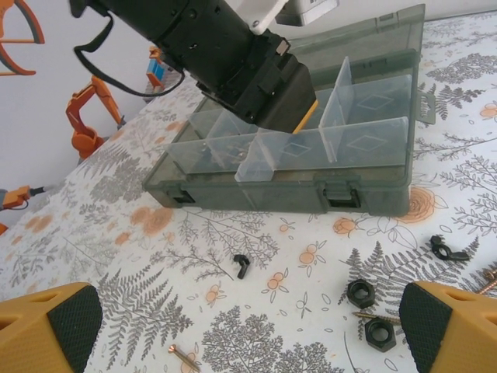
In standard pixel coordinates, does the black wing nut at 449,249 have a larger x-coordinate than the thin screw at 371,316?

Yes

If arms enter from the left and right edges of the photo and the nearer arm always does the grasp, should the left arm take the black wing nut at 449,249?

No

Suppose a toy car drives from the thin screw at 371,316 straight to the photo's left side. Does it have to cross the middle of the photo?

Yes

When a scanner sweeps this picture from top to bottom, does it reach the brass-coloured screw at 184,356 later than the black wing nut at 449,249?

Yes

